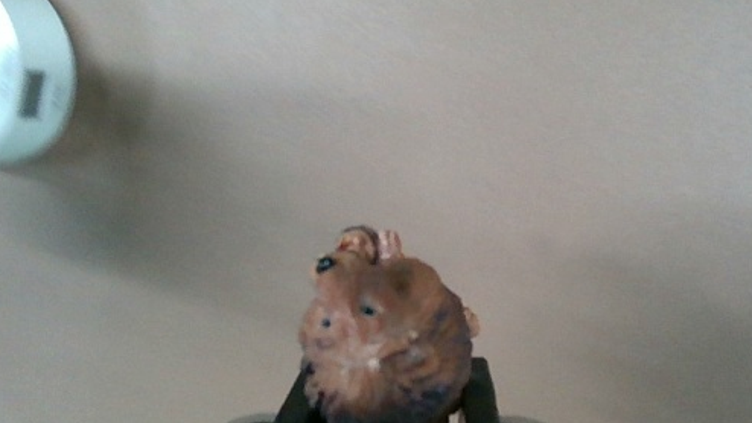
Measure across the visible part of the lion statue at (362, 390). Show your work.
Physical size ≈ 2.9 cm
Endpoints: (305, 380), (453, 408)
Size in the image = √((453 - 305)² + (408 - 380)²) = 151 px
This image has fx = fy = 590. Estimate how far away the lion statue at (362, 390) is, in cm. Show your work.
Distance = focal length × physical size / size in the image = 590 × 2.9 / 151 = 11.3 cm
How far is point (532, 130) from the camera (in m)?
0.295
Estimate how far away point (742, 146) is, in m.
0.276
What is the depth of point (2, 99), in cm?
31.6
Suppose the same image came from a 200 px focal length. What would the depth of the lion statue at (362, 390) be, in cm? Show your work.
Distance = focal length × physical size / size in the image = 200 × 2.9 / 151 = 3.8 cm
